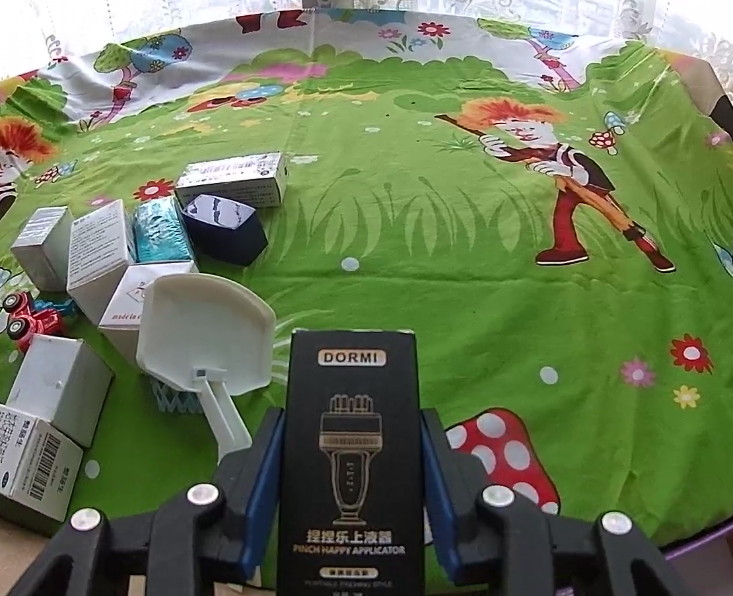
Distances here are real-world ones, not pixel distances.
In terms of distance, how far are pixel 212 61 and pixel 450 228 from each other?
457 mm

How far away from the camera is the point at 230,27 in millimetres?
474

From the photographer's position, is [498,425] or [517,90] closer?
[498,425]

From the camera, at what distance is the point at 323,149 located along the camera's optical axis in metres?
0.31

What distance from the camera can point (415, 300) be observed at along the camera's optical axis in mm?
213

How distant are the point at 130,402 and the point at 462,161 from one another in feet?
0.93

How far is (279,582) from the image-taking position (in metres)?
0.08

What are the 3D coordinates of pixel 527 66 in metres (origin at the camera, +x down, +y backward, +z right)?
(-0.299, -0.434, 0.210)

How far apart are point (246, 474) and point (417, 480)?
1.68 inches

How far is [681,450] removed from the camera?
147mm

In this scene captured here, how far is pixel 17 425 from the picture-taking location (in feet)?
0.40

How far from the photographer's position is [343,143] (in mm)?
323

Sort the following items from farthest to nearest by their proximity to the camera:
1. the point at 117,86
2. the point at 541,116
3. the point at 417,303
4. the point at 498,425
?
the point at 117,86
the point at 541,116
the point at 417,303
the point at 498,425

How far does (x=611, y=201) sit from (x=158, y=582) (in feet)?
1.13

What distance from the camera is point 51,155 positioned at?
1.220 feet

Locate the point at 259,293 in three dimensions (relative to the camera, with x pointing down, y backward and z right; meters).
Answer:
(-0.003, -0.218, -0.059)

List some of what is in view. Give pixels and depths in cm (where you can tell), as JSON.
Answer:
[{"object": "red-and-white medicine box", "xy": [9, 452]}, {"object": "red toy car", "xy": [34, 313], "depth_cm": 17.7}, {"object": "white plastic scoop", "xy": [209, 335], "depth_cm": 15.8}, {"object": "black DORMI box", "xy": [349, 469], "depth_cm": 9.8}]

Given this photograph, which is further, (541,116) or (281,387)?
(541,116)
